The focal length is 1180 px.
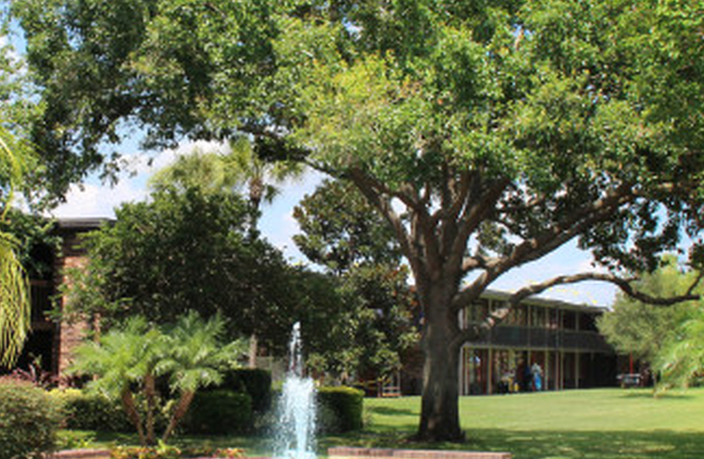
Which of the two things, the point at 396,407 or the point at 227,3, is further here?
the point at 396,407

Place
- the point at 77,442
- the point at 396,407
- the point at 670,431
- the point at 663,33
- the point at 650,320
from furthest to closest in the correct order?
the point at 650,320 → the point at 396,407 → the point at 670,431 → the point at 77,442 → the point at 663,33

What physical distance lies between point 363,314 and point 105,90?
607 inches

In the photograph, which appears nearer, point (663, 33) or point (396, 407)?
point (663, 33)

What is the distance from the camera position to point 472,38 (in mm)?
21312

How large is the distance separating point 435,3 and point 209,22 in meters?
4.16

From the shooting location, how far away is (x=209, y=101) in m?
23.2

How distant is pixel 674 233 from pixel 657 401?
33.0 m

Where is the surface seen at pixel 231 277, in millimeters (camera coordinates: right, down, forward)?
(-2809, 1107, 27246)

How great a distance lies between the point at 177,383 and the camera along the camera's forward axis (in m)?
20.2

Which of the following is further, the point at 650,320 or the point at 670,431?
the point at 650,320

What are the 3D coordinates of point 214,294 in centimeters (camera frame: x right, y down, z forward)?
(-318, 149, 2691)

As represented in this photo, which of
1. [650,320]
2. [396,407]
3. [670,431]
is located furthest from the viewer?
[650,320]

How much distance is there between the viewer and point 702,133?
14854mm

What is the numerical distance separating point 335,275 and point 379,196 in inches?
761

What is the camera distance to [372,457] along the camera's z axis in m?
20.3

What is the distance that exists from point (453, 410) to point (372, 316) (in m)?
15.6

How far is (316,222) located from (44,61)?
2089 centimetres

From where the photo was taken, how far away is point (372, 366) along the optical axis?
46072mm

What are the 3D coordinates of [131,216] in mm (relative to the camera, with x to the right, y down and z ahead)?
(-5025, -298, 26542)

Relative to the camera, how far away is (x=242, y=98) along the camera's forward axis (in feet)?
71.7

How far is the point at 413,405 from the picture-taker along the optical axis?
48.4 metres

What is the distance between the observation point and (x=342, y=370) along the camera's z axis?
123ft
